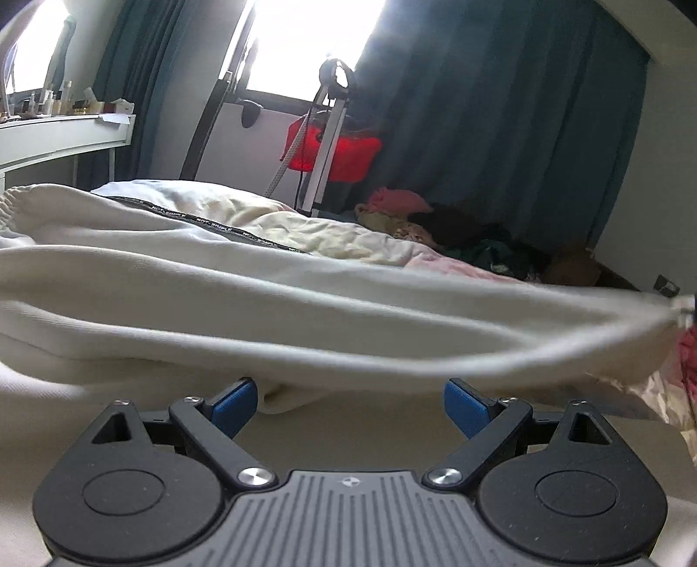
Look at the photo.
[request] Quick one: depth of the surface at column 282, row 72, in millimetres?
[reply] Around 1379 mm.
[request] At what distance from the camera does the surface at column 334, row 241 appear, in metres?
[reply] 0.491 m or so.
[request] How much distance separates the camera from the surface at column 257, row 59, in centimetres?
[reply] I'd estimate 134.1 cm.
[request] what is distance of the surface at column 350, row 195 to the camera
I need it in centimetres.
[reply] Looks like 142.0 cm.
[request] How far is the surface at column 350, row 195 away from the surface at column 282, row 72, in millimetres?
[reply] That's roughly 823 mm.
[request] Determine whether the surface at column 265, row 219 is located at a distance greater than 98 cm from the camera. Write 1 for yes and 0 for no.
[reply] 0
